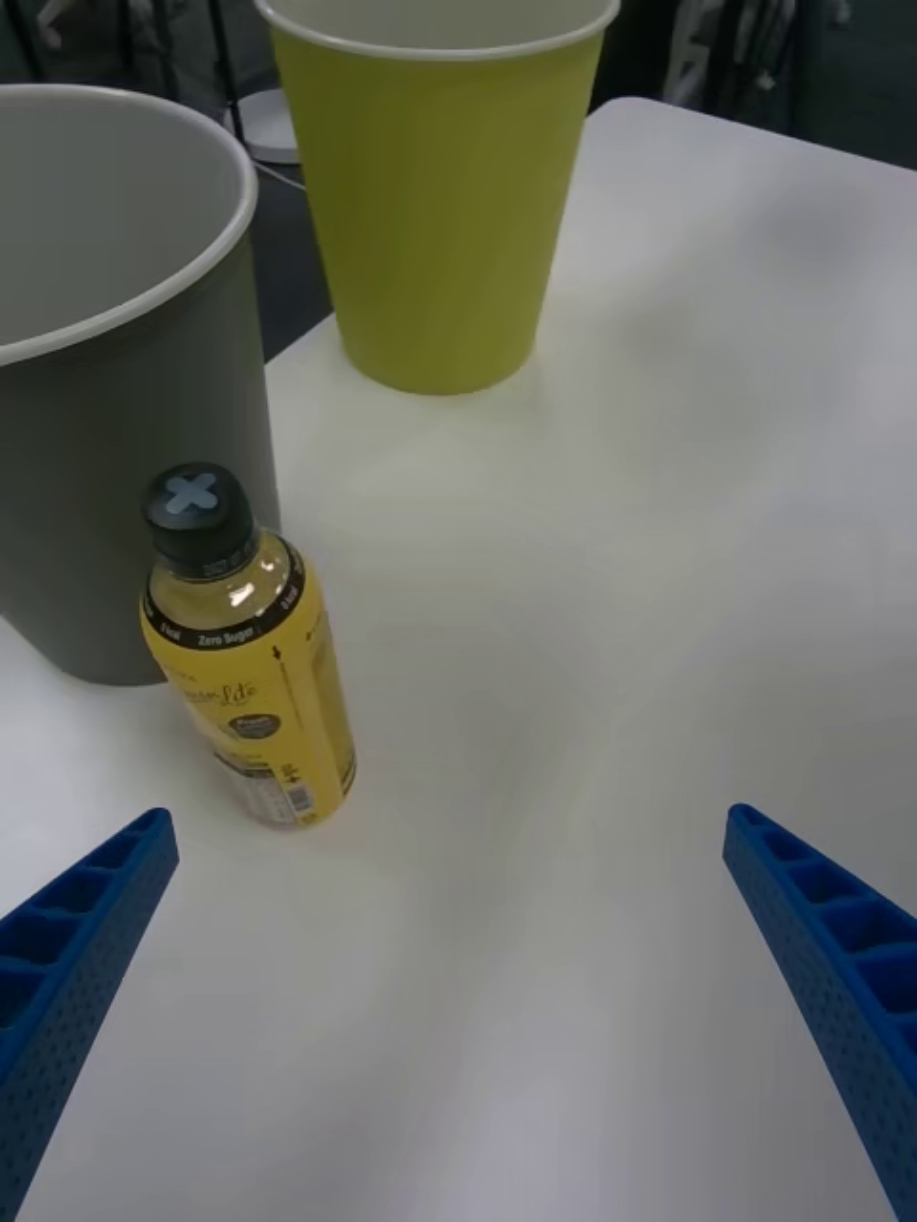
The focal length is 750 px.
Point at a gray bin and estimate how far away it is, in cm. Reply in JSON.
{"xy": [128, 316], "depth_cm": 23.9}
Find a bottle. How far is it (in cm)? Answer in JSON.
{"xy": [249, 638], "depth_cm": 24.4}
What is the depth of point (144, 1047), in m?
0.319
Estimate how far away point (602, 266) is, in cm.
68.3
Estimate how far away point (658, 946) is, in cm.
34.9
